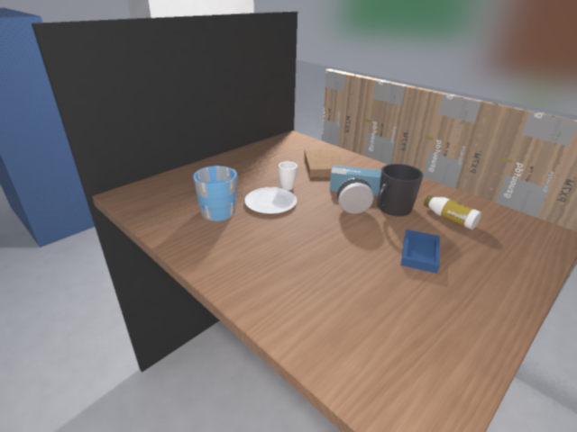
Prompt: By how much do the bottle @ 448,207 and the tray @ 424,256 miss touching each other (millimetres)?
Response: 93

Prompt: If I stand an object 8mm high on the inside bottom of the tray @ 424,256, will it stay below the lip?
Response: Yep.

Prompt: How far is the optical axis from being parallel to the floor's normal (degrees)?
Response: 57

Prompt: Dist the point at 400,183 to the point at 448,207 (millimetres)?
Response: 133

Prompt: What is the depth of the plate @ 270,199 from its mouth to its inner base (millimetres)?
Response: 7

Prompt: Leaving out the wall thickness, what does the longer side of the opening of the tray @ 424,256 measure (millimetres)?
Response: 91

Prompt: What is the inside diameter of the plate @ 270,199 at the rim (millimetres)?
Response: 126

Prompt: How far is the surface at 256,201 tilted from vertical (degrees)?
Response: 88

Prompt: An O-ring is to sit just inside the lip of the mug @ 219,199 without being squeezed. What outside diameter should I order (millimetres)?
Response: 89

